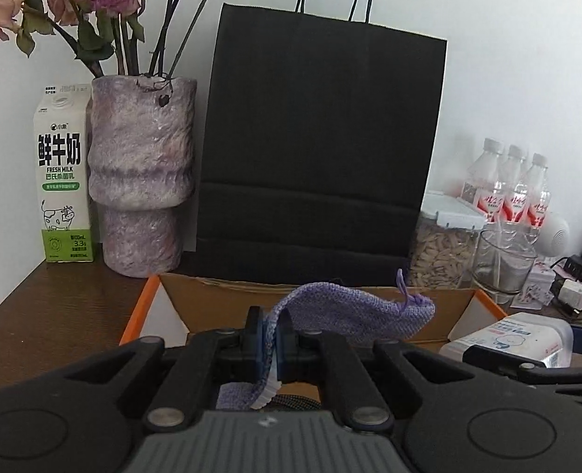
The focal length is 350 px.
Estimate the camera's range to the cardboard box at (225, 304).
12.0 inches
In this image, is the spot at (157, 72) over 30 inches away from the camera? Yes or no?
No
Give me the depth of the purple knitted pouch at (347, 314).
6.0 inches
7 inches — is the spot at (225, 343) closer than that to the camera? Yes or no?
Yes
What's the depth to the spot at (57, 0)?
10.4 inches
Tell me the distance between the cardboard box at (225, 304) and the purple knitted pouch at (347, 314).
7.0 inches
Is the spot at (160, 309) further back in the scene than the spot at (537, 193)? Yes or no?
No
